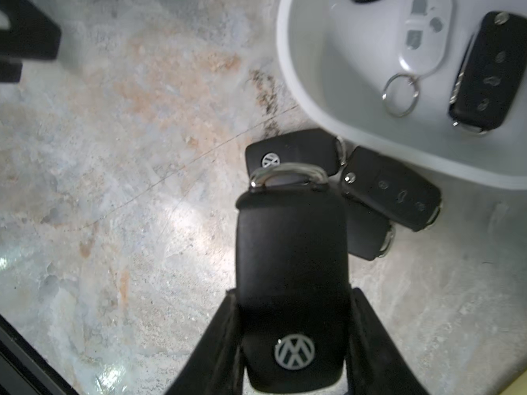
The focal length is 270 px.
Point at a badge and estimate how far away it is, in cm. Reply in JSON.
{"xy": [294, 353], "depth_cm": 7.6}
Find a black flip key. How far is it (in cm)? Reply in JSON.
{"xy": [492, 72], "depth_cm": 16.7}
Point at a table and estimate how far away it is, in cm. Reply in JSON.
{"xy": [110, 160], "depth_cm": 21.2}
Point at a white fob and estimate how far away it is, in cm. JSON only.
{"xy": [424, 29], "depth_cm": 17.7}
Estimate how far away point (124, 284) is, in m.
0.208
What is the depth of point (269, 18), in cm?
20.3
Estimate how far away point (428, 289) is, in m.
0.187
